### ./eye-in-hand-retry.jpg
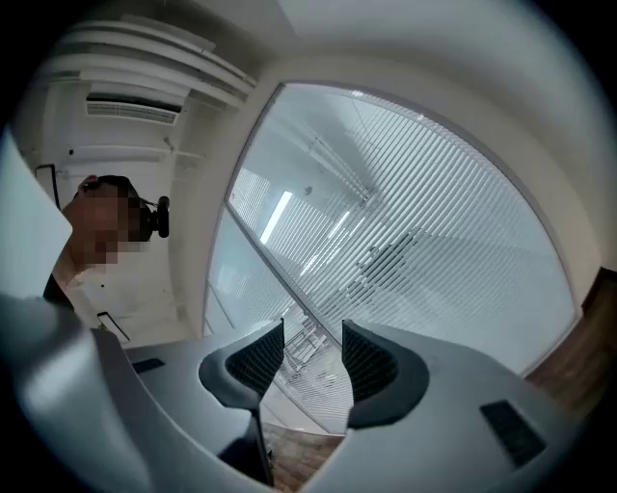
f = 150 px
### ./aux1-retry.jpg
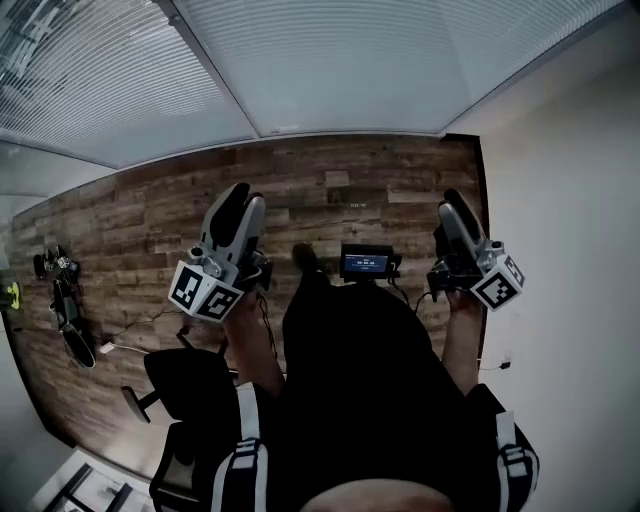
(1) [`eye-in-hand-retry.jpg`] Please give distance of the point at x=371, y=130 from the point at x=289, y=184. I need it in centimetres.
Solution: 44.7cm
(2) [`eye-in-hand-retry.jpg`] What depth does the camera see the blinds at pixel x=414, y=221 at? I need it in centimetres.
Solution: 45.1cm
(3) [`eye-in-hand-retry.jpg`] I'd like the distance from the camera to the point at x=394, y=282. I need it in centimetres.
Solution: 51.0cm
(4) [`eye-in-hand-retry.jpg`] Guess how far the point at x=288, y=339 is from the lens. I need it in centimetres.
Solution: 81.8cm
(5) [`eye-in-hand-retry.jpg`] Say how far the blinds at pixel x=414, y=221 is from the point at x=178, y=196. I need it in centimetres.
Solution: 232.1cm
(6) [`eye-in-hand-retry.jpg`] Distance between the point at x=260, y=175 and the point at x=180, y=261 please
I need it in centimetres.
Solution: 216.5cm
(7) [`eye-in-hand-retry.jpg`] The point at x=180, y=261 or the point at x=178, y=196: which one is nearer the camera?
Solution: The point at x=178, y=196
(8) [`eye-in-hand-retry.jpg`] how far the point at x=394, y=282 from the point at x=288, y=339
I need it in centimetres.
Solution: 71.4cm
